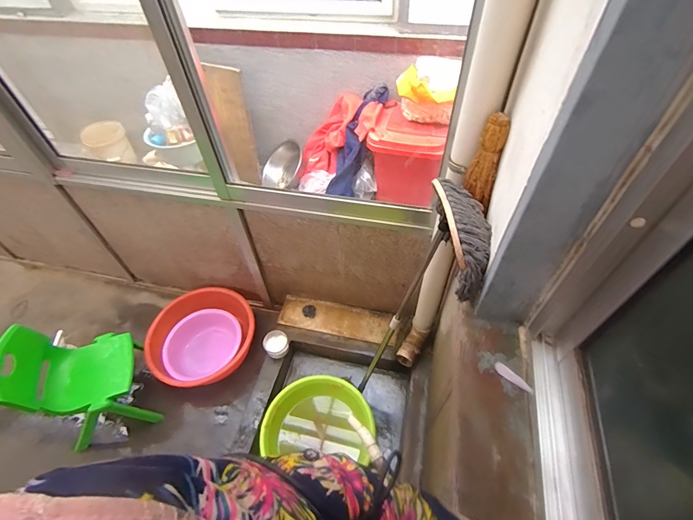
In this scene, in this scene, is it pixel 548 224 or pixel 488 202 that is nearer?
pixel 548 224

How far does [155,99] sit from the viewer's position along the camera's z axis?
1742 mm

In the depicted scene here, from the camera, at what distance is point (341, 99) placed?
6.177ft

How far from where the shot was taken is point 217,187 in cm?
123.2

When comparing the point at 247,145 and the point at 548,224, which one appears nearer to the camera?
the point at 548,224

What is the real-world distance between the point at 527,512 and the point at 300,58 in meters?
2.035

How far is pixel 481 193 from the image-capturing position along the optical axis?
77.9 cm

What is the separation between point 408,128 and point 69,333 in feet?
6.267

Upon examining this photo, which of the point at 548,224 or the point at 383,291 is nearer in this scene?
the point at 548,224

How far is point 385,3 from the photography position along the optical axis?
163.2 cm

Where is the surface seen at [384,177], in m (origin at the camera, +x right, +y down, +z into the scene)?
(0.187, -0.409, 1.787)

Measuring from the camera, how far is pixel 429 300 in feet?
4.275

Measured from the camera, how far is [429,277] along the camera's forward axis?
49.22 inches

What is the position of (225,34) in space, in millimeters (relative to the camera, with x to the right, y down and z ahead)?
(-633, -1184, 1893)

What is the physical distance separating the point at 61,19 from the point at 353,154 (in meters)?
1.768

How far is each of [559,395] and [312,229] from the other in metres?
0.889

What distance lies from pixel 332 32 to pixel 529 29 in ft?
4.532

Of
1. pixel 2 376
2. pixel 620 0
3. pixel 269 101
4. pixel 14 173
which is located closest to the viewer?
pixel 620 0

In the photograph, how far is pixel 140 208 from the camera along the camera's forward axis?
1493mm

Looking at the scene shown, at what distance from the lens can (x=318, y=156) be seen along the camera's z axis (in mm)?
2067

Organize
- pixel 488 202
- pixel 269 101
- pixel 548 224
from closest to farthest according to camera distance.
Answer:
1. pixel 548 224
2. pixel 488 202
3. pixel 269 101

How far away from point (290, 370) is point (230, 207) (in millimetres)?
758

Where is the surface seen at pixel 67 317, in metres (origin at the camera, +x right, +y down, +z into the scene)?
(-1.380, 0.283, 1.786)
